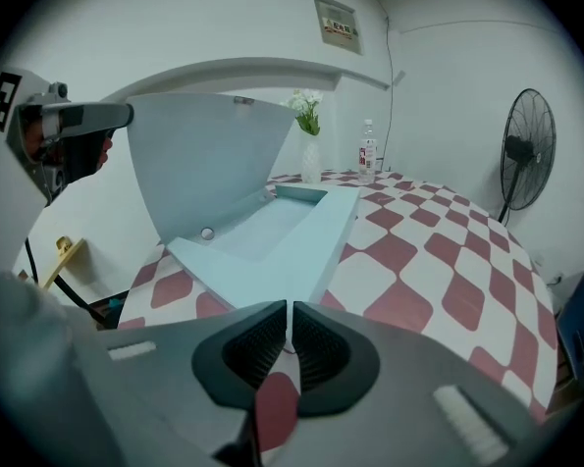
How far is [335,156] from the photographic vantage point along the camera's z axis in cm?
123.2

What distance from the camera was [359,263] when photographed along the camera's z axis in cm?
20.9

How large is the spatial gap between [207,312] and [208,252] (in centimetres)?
7.9

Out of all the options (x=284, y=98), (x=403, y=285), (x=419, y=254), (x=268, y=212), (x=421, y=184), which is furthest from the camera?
(x=284, y=98)

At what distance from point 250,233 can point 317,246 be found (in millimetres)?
174

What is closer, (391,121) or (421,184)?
(421,184)

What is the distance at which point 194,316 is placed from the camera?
0.16m

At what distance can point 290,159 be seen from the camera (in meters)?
1.08

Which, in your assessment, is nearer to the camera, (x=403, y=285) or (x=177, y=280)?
(x=403, y=285)

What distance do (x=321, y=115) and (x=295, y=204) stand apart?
43.53 inches

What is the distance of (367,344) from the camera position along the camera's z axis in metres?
0.05

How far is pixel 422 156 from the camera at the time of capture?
103.3 centimetres

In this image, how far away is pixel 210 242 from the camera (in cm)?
29.1

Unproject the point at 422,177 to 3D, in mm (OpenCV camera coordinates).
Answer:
(1276, -546, 1120)

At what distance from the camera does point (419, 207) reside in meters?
0.32

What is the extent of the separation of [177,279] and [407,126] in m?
1.89

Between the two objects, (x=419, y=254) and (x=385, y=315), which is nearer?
(x=385, y=315)

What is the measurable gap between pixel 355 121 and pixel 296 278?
147.0 centimetres

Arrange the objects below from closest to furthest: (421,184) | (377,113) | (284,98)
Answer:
(421,184) < (284,98) < (377,113)

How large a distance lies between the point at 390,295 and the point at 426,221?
23.5 cm

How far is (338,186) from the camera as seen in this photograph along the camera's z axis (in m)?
0.31

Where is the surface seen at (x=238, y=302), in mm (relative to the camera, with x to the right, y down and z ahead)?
(-50, 65, 127)

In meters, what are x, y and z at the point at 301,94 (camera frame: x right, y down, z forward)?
(0.027, -0.377, 0.313)
